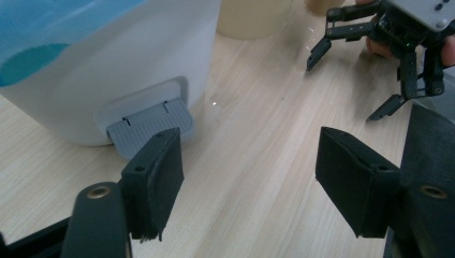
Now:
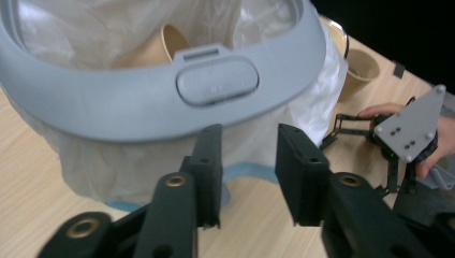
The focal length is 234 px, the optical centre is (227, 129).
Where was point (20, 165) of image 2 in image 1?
out of view
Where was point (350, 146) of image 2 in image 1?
[346, 63]
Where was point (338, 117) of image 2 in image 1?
[329, 16]
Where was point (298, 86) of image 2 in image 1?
out of view
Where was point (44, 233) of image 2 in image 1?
out of view
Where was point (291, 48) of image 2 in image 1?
out of view
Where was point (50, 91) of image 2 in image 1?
out of view
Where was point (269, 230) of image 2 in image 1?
[255, 168]
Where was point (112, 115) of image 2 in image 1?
out of view
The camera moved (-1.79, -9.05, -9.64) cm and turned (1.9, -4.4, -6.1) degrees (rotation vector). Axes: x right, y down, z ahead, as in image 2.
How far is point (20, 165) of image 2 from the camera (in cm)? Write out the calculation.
In image 1: out of view, so can't triangulate
Estimated depth ≈ 31.8 cm
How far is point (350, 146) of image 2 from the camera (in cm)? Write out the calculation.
In image 1: (346, 63)
Lens distortion: small
With the camera's turn undone = (346, 63) rotated by (-1.9, 4.4, 6.1) degrees = (375, 83)
Shift in y = 83 − 146 = -63 px
Pixels from centre = 83 − 129 = -46 px
Depth = (focal length × move down − pixels from centre × move ahead) / shift = (234 × (-9.05) − (-46) × (-9.64)) / (-63) = (-2117.7 − 443.44) / (-63) = -2561.14 / (-63) = 40.7 cm
